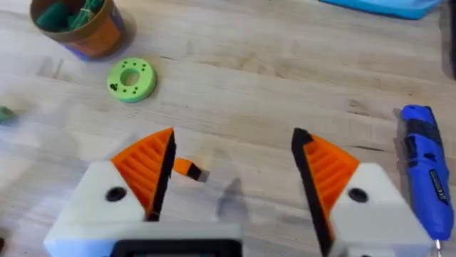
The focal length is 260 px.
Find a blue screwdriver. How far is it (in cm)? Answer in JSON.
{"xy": [426, 171], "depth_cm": 38.3}
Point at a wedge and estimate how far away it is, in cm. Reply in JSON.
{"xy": [187, 169], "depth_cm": 36.5}
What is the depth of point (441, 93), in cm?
46.1
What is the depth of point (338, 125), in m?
0.454
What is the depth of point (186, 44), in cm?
52.7
